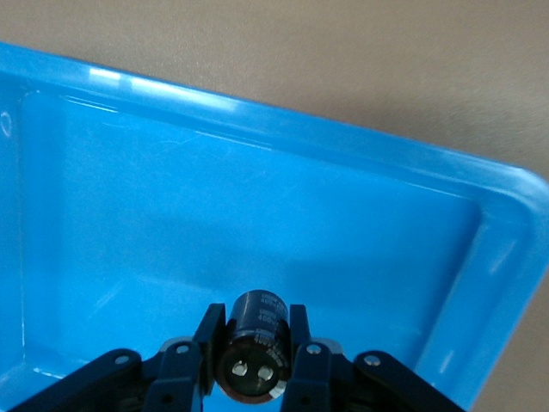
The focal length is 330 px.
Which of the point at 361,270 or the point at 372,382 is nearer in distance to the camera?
the point at 372,382

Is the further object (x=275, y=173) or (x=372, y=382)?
(x=275, y=173)

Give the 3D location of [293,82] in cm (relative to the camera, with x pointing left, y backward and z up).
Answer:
(-1.1, -18.4, 6.8)

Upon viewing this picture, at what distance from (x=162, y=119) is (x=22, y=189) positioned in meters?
0.108

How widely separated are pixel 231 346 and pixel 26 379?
231 millimetres

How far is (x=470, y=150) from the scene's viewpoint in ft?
0.607

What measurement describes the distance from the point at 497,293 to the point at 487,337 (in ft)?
0.089

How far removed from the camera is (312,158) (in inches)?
7.56

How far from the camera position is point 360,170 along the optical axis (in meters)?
0.191

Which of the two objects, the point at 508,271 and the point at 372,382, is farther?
the point at 508,271

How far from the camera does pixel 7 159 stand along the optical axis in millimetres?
204

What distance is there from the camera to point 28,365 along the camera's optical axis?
0.256 metres

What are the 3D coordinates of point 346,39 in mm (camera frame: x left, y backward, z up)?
(-38, -176, 88)

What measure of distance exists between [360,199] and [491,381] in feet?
0.532

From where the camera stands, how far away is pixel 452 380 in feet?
0.660

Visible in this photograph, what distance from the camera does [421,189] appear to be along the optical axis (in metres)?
0.191

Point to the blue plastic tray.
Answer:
[360, 223]

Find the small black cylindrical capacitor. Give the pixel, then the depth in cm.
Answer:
[254,345], 12.0 cm

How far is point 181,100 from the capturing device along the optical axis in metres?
0.161
